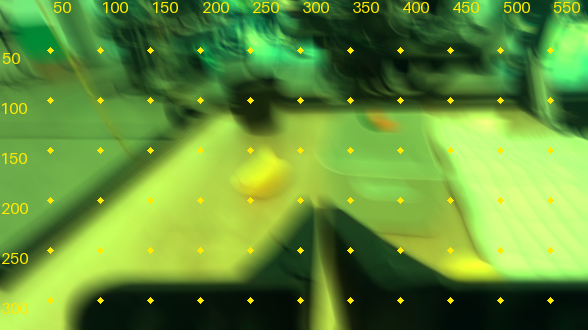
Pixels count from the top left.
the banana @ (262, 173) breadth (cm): 3.7
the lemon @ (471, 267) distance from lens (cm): 25.3
